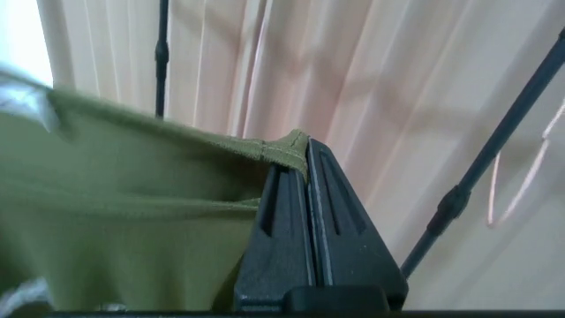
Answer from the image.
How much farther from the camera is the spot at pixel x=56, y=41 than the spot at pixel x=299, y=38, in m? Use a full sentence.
Relative to the camera, the spot at pixel x=56, y=41 is deeper than the spot at pixel x=299, y=38 by 0.399 meters.
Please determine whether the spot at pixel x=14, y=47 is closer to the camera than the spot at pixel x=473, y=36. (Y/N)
N
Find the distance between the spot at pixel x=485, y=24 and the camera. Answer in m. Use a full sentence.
Measured from the camera, the spot at pixel x=485, y=24 is 0.566 meters away.
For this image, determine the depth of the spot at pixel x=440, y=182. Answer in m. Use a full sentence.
The range from the camera to the spot at pixel x=440, y=182 is 0.760 meters.
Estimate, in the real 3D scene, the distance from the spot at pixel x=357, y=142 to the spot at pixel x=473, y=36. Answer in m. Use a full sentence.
Taking depth into account, the spot at pixel x=357, y=142 and the spot at pixel x=473, y=36 are 0.357 meters apart.
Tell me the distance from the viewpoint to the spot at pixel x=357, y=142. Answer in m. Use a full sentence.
The photo places the spot at pixel x=357, y=142 at a depth of 0.809 meters.
